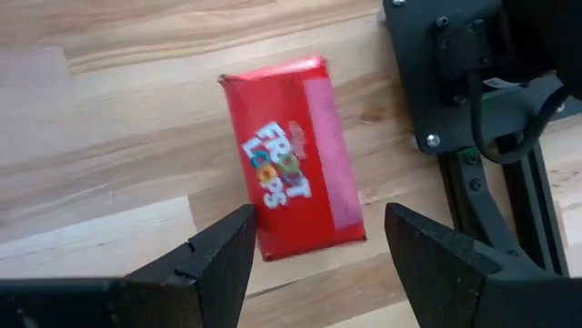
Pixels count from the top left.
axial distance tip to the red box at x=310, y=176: 1.7 centimetres.
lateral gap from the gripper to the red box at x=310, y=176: 0.5 centimetres left.
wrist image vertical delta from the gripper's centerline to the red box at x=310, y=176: 0.8 centimetres up.
